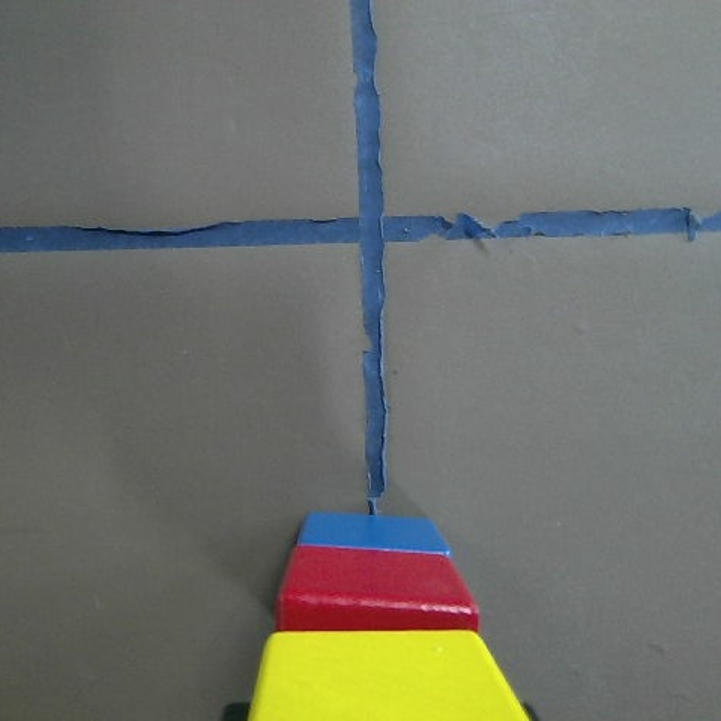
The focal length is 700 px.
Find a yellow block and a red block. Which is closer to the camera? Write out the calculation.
Yellow block: pixel (317, 675), depth ≈ 14.3 cm
Red block: pixel (337, 589), depth ≈ 18.3 cm
Compare the depths: 14.3 < 18.3
Closer to the camera: yellow block
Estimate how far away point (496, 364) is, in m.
0.274
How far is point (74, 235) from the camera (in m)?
0.275
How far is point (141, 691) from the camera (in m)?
0.270
